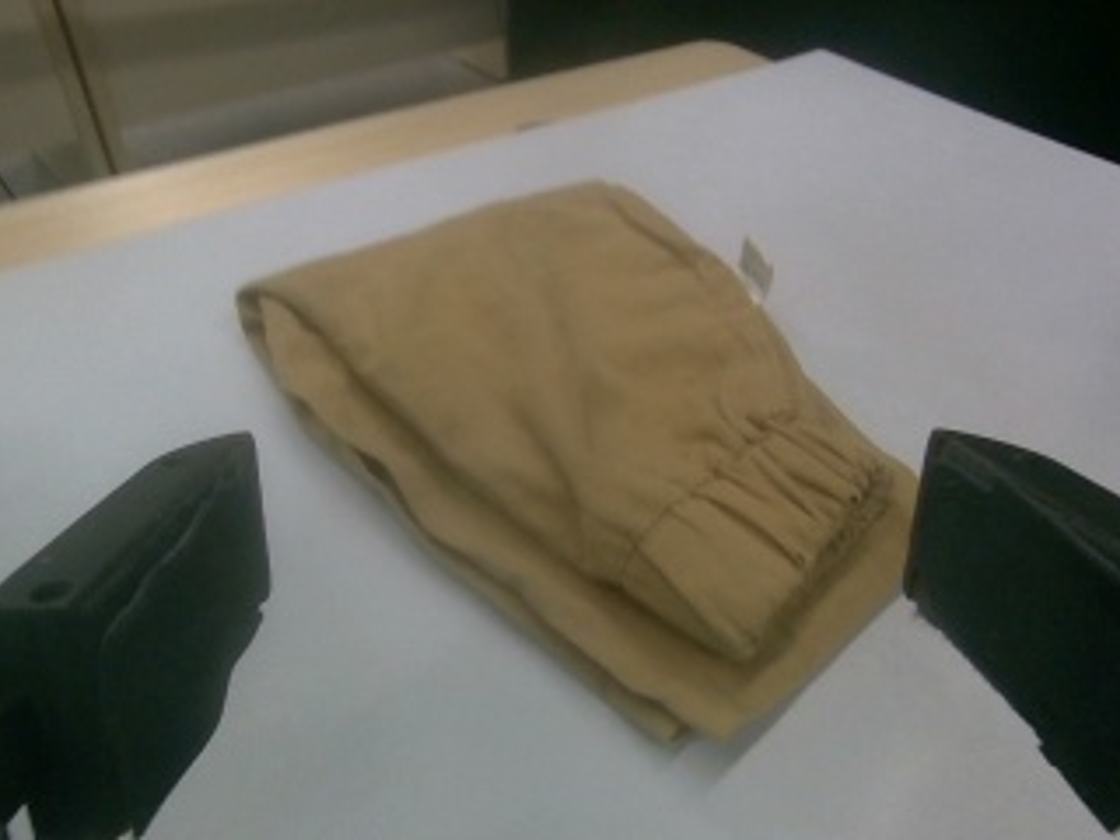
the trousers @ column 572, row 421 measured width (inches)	8.4
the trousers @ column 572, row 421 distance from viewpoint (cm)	23.2
